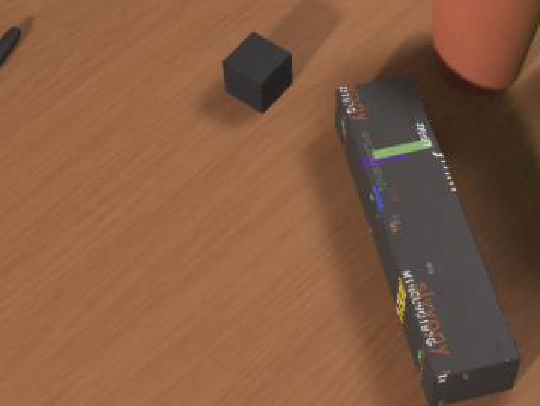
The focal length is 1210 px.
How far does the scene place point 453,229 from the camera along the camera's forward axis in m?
0.657

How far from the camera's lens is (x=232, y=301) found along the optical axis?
68.3cm

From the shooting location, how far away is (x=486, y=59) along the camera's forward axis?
0.717 m

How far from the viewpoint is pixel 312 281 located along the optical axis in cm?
68.8

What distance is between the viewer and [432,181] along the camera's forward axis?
0.675 m

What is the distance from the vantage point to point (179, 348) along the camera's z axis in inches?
26.34
